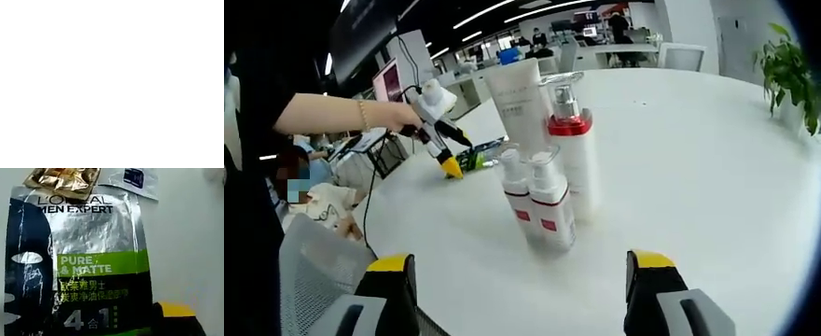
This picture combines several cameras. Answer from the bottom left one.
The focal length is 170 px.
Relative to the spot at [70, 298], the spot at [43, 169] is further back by 2.3 cm.
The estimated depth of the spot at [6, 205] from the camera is 12.6 cm.
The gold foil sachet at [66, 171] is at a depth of 14.6 cm.
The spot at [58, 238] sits 12.7 cm from the camera.
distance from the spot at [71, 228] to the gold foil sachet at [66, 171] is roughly 6.2 cm
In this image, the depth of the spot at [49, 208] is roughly 13.1 cm.
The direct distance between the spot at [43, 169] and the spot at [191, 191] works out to 17.5 cm.
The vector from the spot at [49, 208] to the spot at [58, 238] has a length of 2.8 cm.
